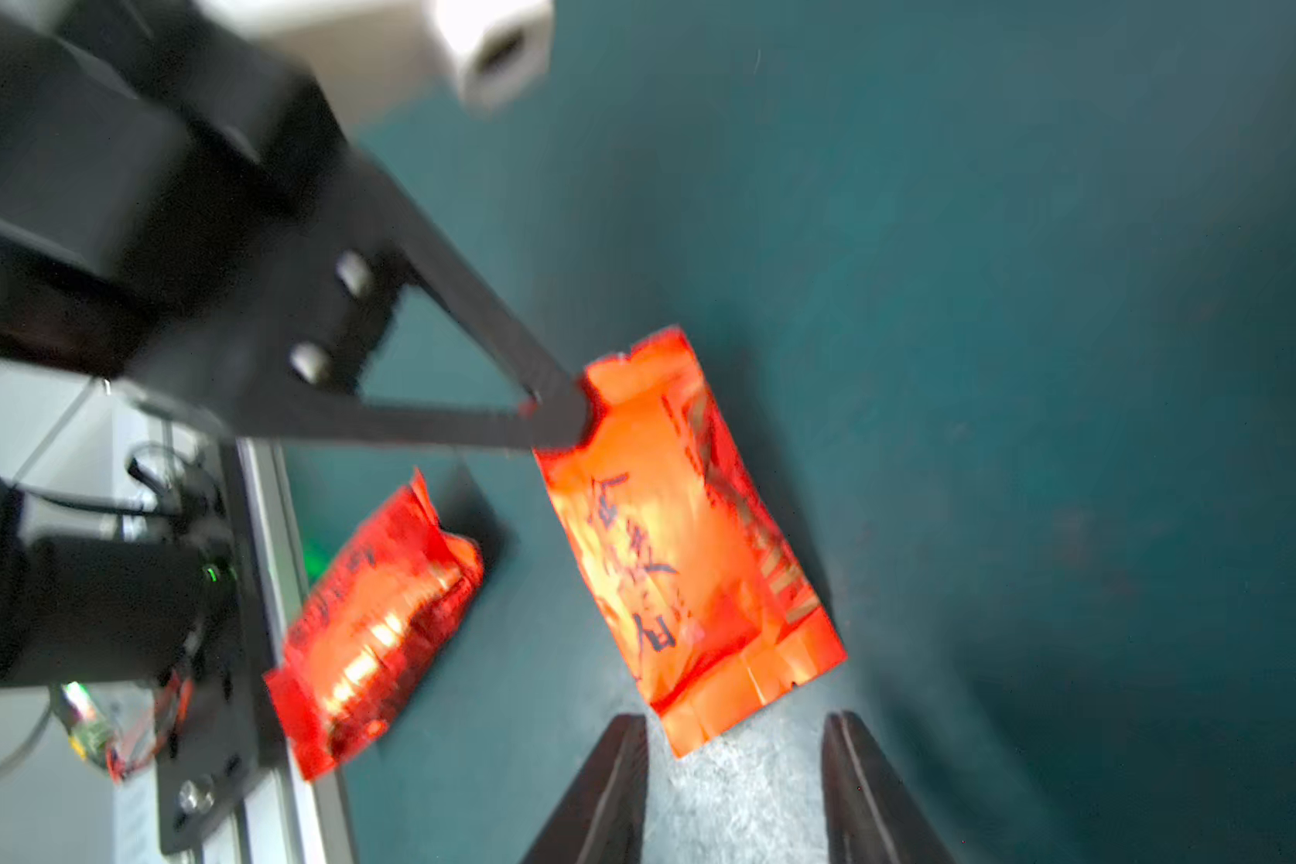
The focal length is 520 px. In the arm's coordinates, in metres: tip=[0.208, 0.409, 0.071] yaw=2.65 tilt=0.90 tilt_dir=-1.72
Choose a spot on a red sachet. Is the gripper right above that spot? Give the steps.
Red sachet: at (388, 601)
Spot straight below the gripper: (808, 720)
Gap right in the picture: about -0.151 m
Gap up in the picture: about 0.034 m
Picture right, in the arm's axes = (cos(yaw), sin(yaw)) = (cos(2.65), sin(2.65)) = (-0.882, 0.472)
Picture up, in the arm's axes = (-sin(yaw), cos(yaw)) = (-0.472, -0.882)
Move = gap right * picture right + gap up * picture up = -0.151 * (-0.882, 0.472) + 0.034 * (-0.472, -0.882) = (0.117, -0.101) m
New position = tip + move = (0.208, 0.409) + (0.117, -0.101) = (0.325, 0.308) m
Length of the move = sqrt(0.117^2 + (-0.101)^2) = 0.155 m
Lined up (within 0.02 m)? 0.155 >= 0.02, so no
